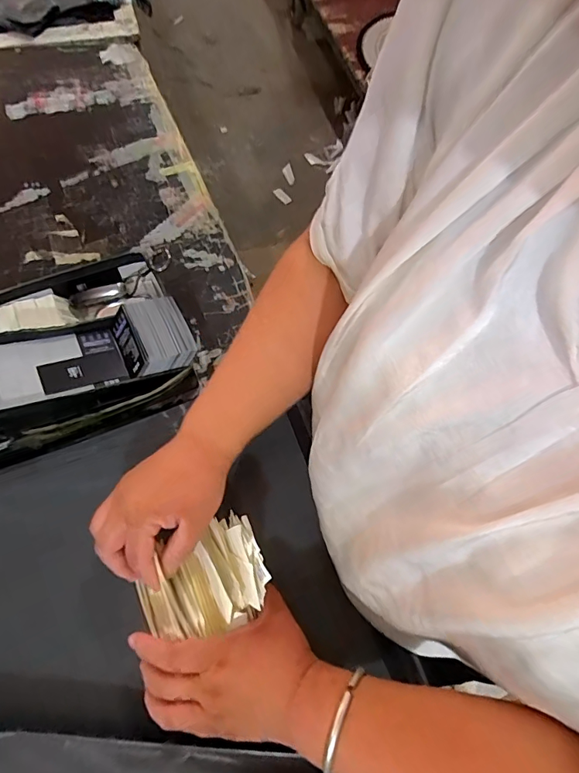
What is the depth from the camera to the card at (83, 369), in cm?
51.0
